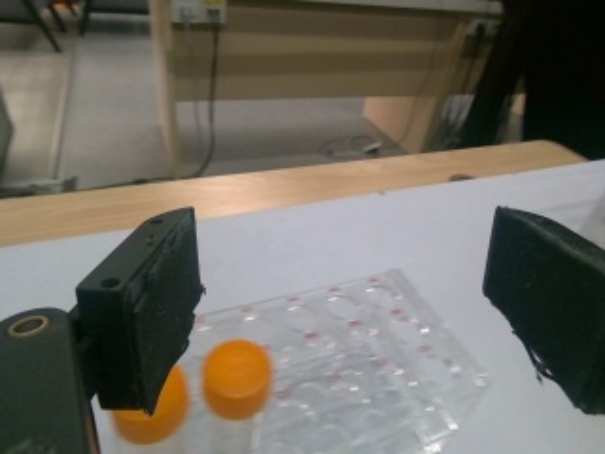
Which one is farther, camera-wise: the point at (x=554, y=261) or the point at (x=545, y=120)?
point at (x=545, y=120)
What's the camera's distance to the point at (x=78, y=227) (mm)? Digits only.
369
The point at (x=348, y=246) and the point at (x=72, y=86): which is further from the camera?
point at (x=72, y=86)
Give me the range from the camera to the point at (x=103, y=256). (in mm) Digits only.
316
